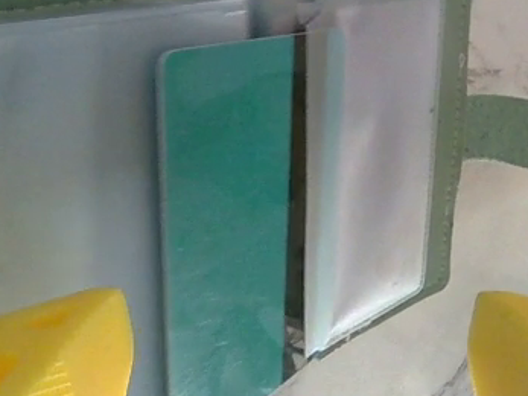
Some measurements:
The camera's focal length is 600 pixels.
1. The card holder at (457, 64) stays put; if you carried the teal credit card at (224, 247) there, would you move it right or left across the image? Answer in JSON.
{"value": "right"}
2. When the teal credit card at (224, 247) is the comparison point, does the card holder at (457, 64) sit farther from the camera or closer to it? Answer in JSON.
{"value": "farther"}
3. Compared to the teal credit card at (224, 247), is the card holder at (457, 64) down or up on screen? Answer in JSON.
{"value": "up"}
